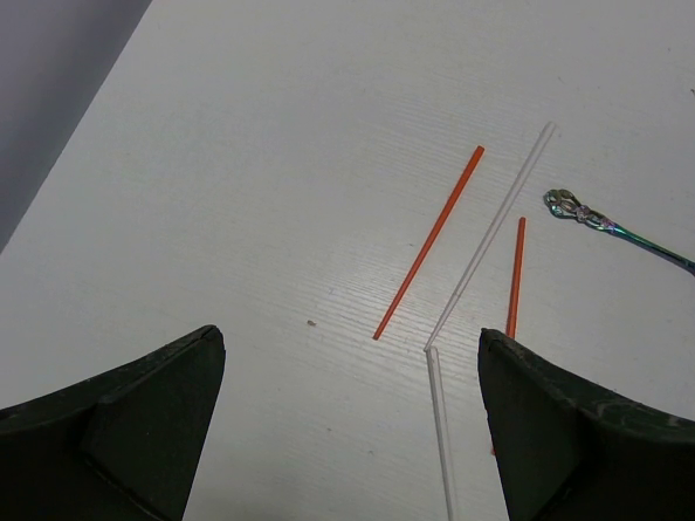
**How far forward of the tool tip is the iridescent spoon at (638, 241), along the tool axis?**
0.187 m.

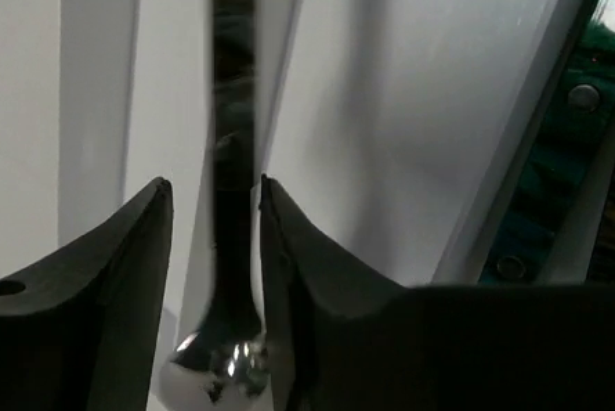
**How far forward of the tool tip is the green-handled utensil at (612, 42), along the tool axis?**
0.005 m.

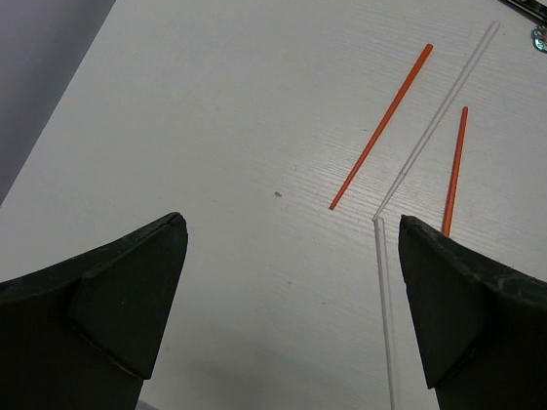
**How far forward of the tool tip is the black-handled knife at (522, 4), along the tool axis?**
0.286 m.

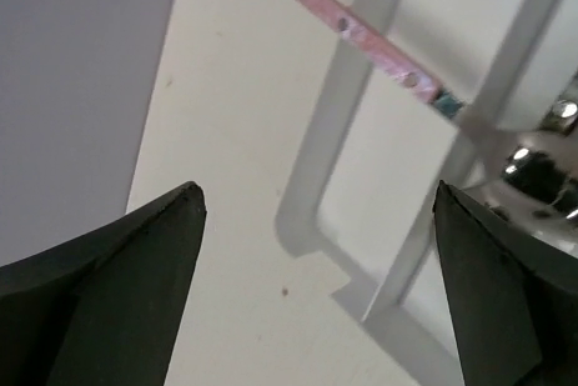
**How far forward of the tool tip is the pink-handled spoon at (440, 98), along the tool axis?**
0.078 m.

